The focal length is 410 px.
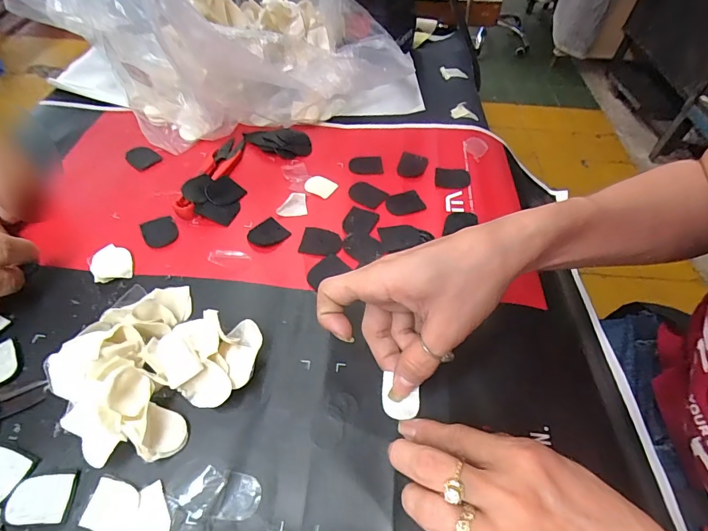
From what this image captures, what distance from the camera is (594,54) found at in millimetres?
1944

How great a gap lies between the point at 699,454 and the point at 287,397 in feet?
0.842

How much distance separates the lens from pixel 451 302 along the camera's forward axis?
0.231 m

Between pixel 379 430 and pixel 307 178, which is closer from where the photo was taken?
pixel 379 430

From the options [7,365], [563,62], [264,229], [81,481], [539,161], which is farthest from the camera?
[563,62]

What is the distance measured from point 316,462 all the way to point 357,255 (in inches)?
6.35

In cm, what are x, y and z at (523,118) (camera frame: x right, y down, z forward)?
(76.5, -66.4, 185.4)

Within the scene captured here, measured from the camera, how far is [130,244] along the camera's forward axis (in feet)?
1.116

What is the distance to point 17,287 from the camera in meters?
0.299

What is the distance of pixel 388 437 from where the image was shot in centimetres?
25.3

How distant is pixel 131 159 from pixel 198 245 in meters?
0.148

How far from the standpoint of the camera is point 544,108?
6.280 ft

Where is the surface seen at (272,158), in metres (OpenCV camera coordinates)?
(-0.084, -0.109, 0.422)

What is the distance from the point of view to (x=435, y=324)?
0.769 feet

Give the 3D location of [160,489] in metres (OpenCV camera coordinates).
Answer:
(-0.109, 0.126, 0.230)

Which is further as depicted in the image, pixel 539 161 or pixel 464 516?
pixel 539 161

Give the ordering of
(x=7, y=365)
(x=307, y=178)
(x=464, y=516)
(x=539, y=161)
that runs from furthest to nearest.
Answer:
(x=539, y=161) > (x=307, y=178) > (x=7, y=365) > (x=464, y=516)

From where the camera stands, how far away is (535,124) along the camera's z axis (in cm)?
182.2

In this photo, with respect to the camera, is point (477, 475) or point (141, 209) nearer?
point (477, 475)

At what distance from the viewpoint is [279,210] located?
369mm

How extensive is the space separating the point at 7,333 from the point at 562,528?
356mm

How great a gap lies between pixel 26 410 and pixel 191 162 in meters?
0.253

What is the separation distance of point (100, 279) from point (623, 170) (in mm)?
1866
